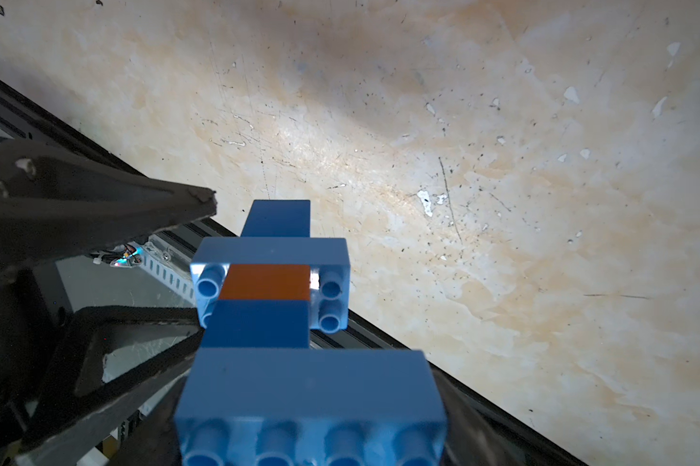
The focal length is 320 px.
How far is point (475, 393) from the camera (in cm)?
30.7
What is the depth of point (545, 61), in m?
0.189
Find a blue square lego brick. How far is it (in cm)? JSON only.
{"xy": [305, 424], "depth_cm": 7.4}
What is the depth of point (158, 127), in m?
0.331
